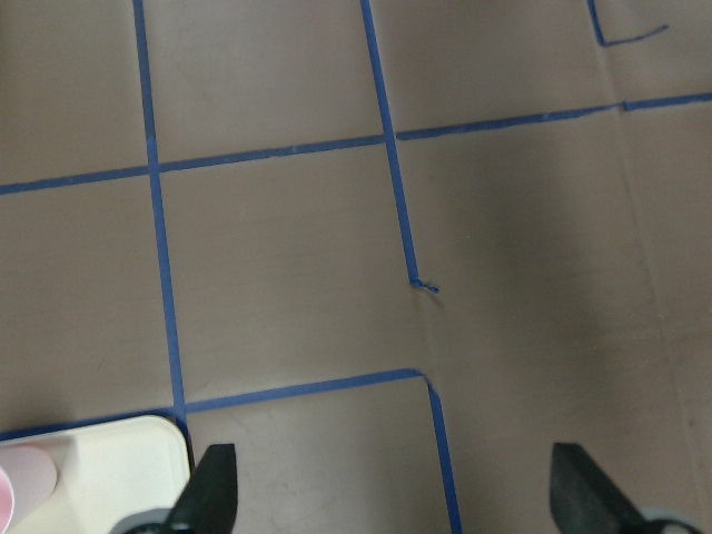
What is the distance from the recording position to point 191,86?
53.5 centimetres

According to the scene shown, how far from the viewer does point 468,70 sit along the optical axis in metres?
0.550

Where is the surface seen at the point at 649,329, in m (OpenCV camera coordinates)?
(0.291, 0.061, 0.517)

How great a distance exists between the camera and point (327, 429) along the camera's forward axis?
1.611ft

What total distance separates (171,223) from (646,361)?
492mm

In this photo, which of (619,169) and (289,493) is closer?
(289,493)

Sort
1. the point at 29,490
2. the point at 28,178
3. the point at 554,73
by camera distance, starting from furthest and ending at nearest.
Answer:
the point at 554,73 > the point at 28,178 > the point at 29,490

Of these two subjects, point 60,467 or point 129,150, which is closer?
point 60,467

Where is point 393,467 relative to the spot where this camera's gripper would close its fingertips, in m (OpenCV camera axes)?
(0.020, 0.131, 0.328)

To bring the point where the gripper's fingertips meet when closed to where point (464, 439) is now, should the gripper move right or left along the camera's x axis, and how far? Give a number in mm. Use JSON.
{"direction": "right", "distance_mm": 89}

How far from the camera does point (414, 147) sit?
53.4 centimetres

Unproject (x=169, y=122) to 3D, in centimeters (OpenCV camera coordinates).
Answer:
(-19.4, -15.0, 52.8)

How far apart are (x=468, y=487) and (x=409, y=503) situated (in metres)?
0.058

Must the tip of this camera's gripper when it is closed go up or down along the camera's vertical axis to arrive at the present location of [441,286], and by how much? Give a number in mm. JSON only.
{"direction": "up", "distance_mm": 40}

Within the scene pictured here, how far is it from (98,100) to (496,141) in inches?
16.28

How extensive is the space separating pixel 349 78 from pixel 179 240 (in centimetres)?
24.3

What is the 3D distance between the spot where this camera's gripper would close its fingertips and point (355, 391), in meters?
0.343

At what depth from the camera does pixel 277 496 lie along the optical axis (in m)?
0.481

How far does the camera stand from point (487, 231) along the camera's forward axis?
524 millimetres

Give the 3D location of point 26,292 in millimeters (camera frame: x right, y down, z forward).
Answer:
(-322, 22, 498)

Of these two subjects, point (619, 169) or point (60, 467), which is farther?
point (619, 169)

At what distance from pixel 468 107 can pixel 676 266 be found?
0.269 meters

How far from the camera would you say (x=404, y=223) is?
0.522 meters

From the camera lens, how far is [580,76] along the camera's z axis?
554 millimetres

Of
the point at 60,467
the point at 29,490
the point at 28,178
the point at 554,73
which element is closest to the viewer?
the point at 29,490

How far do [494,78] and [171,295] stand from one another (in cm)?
40.2

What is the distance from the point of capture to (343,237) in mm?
518
